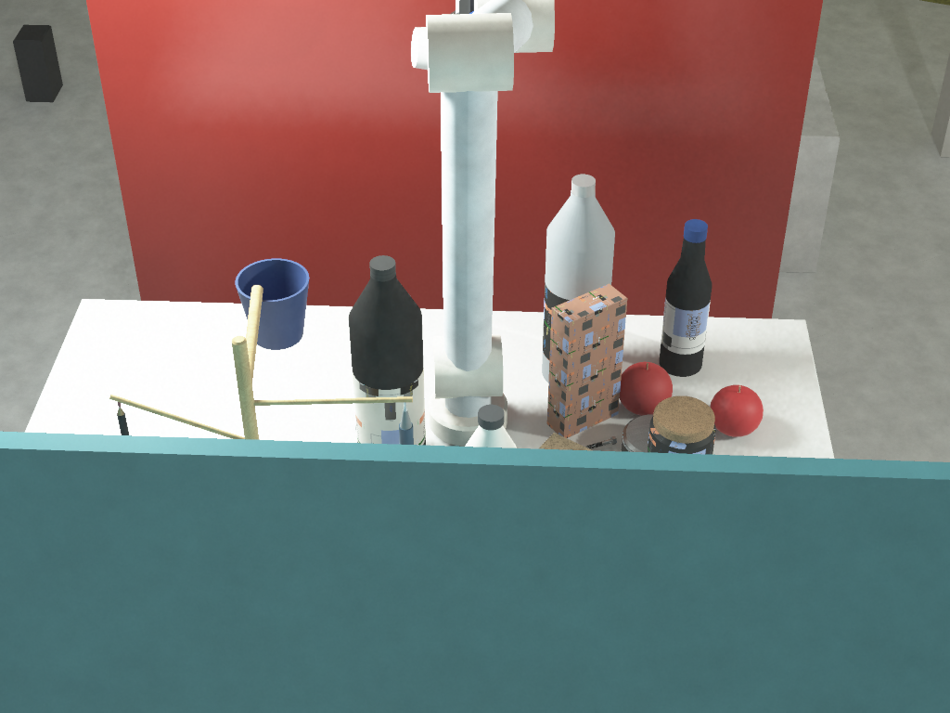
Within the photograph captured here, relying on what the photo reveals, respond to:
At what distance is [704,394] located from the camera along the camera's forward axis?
1.980 meters

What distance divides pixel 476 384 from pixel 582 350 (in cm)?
14.1

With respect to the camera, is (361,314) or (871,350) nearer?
(361,314)

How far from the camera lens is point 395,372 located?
68.28 inches

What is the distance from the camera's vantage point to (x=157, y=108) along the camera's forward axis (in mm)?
2271

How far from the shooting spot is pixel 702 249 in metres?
1.896

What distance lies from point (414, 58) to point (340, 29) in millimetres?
244

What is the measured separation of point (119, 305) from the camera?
213.6cm

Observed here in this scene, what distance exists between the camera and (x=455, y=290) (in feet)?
5.681

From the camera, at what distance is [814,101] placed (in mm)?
3521

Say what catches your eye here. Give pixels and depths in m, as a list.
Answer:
- box (585, 360): 1.844 m
- bottle (686, 305): 1.931 m

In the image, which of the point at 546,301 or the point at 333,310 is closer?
the point at 546,301

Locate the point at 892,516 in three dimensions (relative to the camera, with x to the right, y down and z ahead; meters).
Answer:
(0.335, 0.128, 1.162)

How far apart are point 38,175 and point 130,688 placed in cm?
291.0

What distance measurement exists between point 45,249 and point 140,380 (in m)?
1.862

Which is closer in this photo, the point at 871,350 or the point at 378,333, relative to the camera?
the point at 378,333

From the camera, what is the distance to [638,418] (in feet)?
6.198

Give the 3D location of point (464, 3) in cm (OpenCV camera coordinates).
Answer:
(-1.3, -44.4, 182.4)
